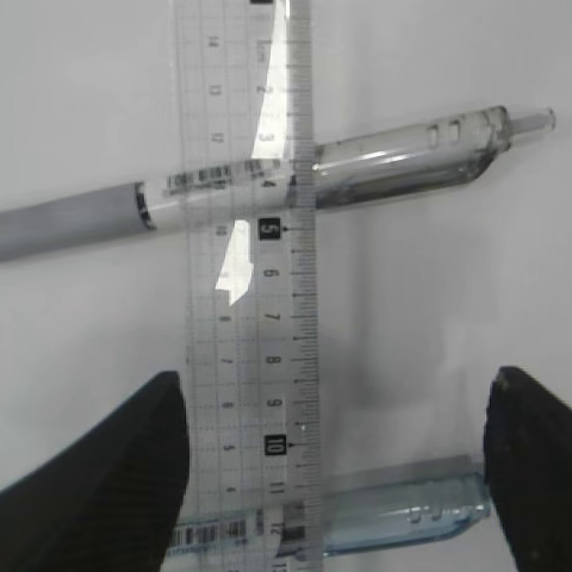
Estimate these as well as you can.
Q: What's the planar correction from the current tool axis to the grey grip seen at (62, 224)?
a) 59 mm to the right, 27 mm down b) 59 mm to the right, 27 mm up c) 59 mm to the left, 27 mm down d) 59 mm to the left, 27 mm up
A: d)
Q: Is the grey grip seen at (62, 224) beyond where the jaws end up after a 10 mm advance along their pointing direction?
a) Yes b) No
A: a)
